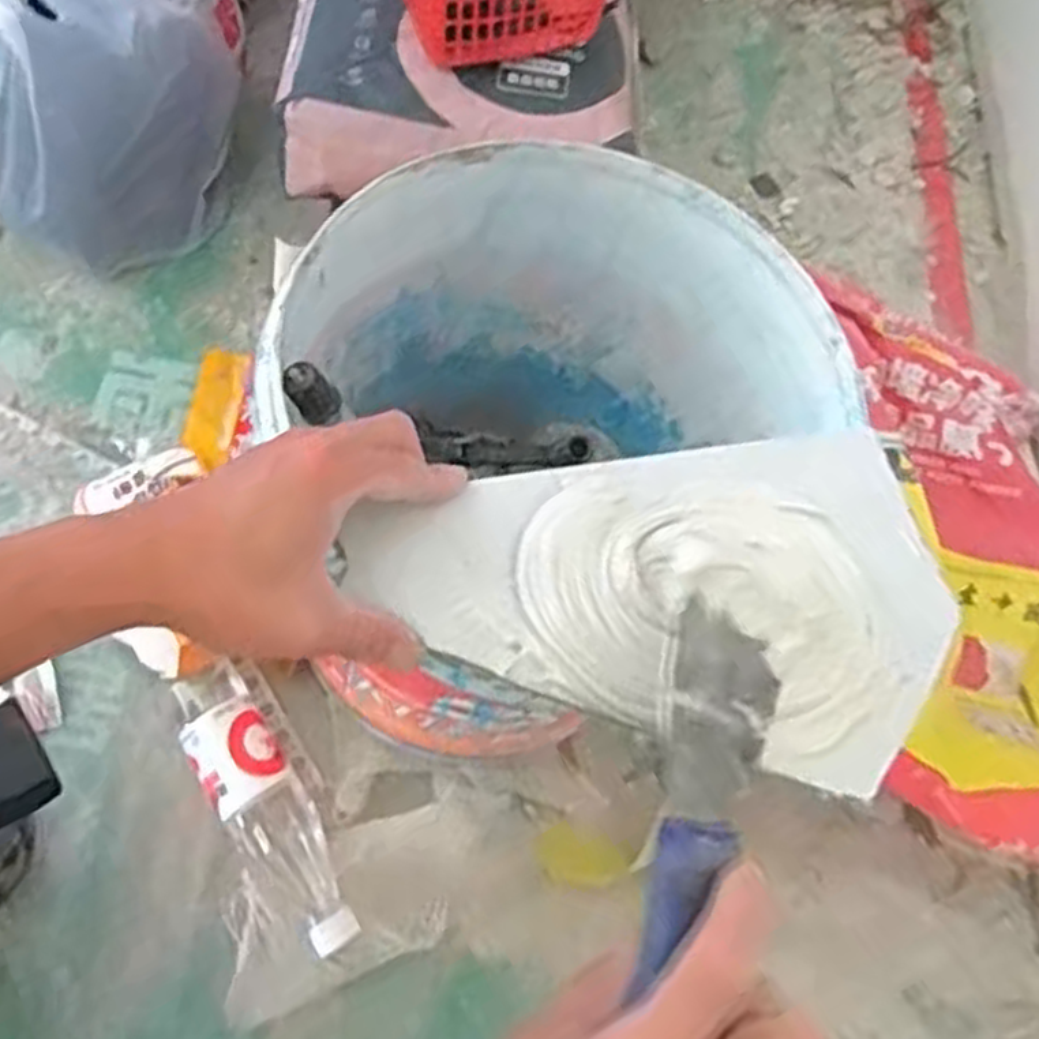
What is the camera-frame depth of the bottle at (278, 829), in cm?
69.4
